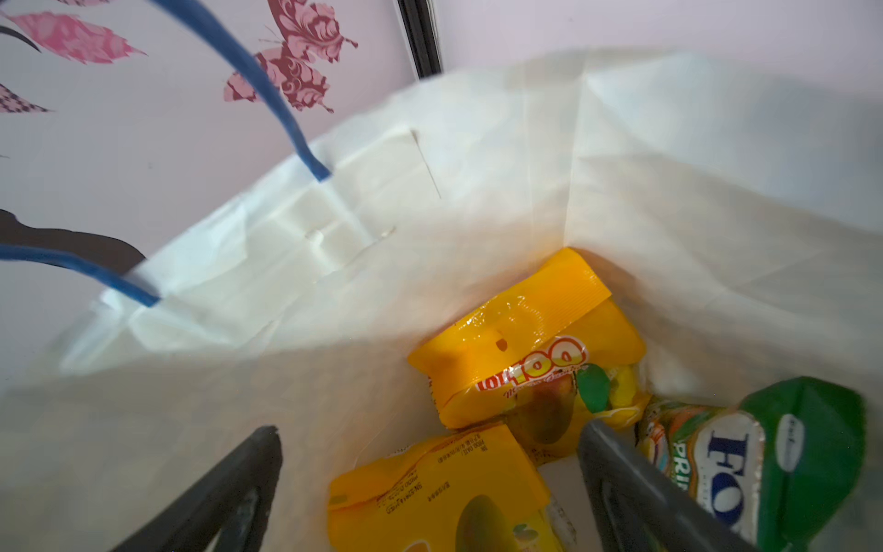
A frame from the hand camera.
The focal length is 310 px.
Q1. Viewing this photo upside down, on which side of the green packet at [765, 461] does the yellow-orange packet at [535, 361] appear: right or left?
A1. Right

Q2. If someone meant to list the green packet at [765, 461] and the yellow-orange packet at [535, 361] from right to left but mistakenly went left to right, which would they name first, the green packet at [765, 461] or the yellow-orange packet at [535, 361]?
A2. The yellow-orange packet

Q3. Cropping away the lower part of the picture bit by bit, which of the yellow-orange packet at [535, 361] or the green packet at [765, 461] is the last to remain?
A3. The yellow-orange packet

